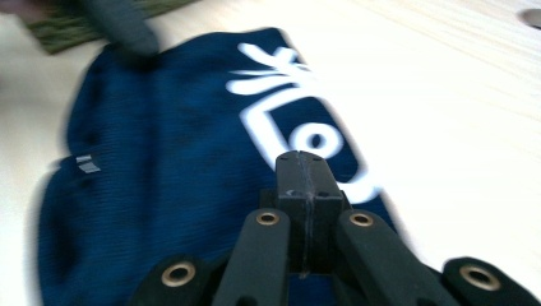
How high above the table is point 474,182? 0.000 m.
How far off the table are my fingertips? 0.067 m.
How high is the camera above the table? 0.163 m.
